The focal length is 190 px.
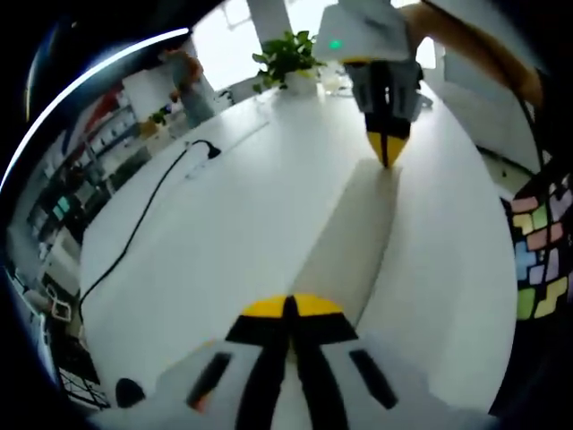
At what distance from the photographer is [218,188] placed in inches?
12.29

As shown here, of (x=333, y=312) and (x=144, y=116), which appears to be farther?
(x=144, y=116)

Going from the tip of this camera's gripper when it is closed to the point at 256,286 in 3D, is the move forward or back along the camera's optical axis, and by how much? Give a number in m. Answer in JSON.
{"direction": "forward", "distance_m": 0.042}

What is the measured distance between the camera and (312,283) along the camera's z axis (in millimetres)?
136

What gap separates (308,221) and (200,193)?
0.222 metres

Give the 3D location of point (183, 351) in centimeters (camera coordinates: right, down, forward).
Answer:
(-10.7, 13.7, 12.2)

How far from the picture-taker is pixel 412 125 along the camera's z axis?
34.3 centimetres

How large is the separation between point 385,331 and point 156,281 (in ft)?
0.879

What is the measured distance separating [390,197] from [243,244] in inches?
7.08

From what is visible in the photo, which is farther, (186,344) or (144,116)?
(144,116)

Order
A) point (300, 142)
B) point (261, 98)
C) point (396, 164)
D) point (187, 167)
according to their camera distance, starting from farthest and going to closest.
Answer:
point (261, 98)
point (187, 167)
point (300, 142)
point (396, 164)

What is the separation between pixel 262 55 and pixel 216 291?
105.8cm

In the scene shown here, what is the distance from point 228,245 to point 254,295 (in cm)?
7.6

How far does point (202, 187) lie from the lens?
33.1 cm

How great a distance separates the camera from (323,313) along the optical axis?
82mm

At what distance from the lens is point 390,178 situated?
0.219 metres

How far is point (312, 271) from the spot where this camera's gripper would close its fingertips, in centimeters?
2.7

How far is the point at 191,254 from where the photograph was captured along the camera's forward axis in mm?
213

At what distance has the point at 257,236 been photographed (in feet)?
0.692

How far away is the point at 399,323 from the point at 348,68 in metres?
0.246

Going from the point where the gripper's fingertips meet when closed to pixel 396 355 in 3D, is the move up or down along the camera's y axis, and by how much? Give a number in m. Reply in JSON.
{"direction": "down", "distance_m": 0.057}

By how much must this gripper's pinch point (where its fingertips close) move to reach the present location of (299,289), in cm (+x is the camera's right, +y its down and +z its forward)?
(0.8, 0.9, 1.1)

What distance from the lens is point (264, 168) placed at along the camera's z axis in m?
0.320

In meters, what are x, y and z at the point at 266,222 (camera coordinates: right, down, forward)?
(-0.031, 0.013, 0.224)

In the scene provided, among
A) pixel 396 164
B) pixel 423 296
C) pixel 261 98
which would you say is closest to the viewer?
pixel 423 296

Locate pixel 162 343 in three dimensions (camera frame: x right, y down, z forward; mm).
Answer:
(-140, 142, 128)

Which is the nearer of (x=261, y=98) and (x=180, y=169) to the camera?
(x=180, y=169)
